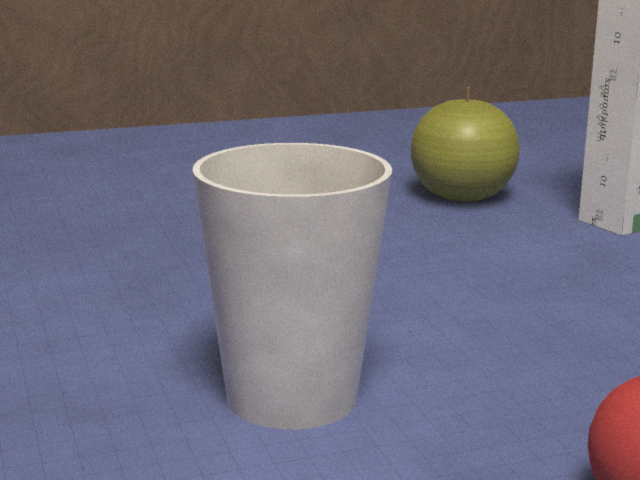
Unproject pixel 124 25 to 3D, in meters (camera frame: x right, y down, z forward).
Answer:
(-0.178, -0.195, 1.009)

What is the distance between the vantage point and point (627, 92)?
731mm

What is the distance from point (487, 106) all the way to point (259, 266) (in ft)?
1.268

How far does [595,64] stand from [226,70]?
0.412m

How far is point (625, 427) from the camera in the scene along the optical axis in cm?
41.4

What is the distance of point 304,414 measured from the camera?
0.498 m

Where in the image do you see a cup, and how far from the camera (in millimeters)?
[292,274], 466 millimeters

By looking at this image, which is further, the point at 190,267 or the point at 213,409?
the point at 190,267

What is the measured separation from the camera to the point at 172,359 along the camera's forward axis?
0.568 meters

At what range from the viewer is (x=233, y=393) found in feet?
1.668

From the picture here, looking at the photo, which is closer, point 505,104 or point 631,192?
point 631,192

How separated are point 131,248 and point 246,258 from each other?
0.273m

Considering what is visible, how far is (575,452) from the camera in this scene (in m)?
0.484

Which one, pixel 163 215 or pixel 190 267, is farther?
pixel 163 215

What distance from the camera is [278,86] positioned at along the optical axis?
3.528 feet

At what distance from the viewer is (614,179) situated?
754 mm

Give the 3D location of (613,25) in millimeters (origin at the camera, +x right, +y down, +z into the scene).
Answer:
(193, -141, 731)

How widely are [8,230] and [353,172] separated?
0.328 metres
